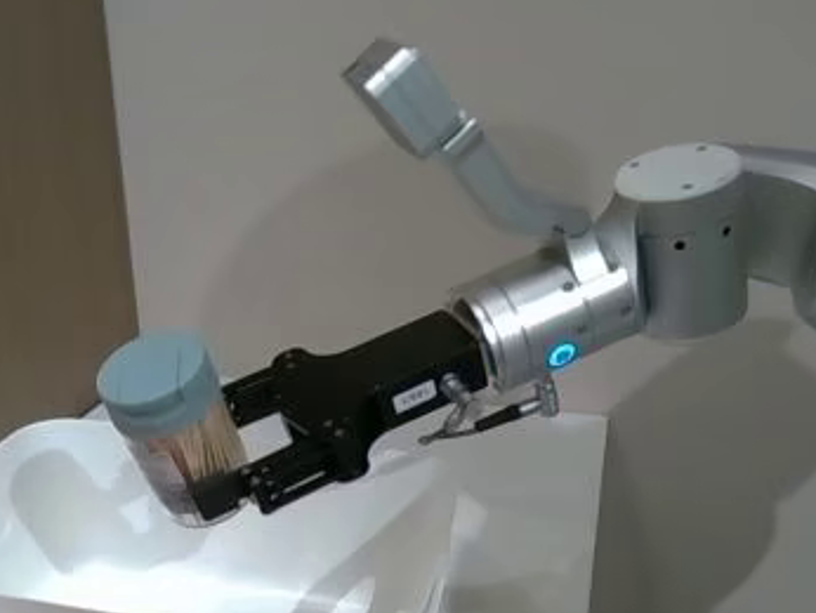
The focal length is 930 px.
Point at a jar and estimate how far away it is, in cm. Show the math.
Position in the image: (161, 385)
Opposite edges: (130, 452), (225, 404)
Size in pixels = sqrt((225 - 130)**2 + (452 - 404)**2) = 106 px
Actual size ~ 4.6 cm
Depth = focal length * actual size / size in pixels = 930 * 4.6 / 106 = 40.4 cm
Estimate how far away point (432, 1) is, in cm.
77.6
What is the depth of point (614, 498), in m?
0.931
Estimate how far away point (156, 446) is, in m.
0.399
